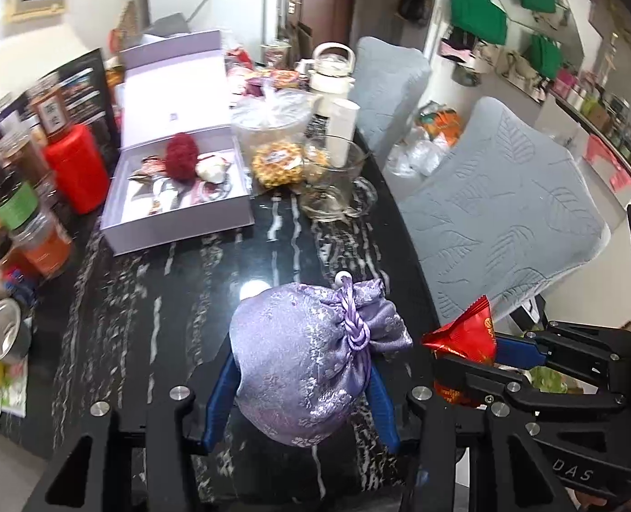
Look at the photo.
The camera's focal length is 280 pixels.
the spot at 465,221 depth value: 21.6 inches.
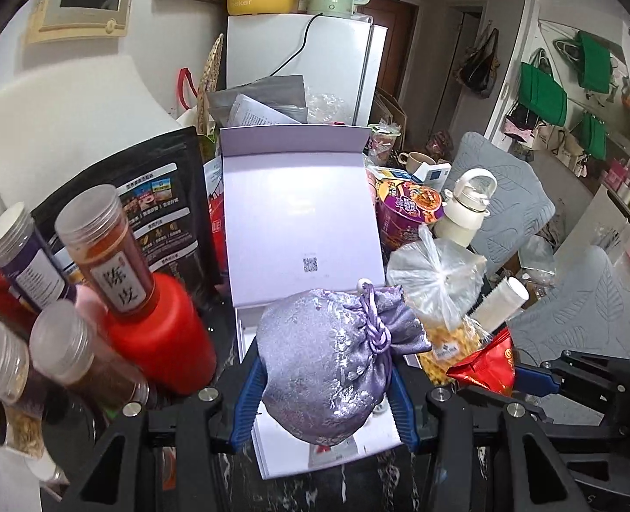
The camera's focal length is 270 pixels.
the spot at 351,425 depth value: 3.2 inches.
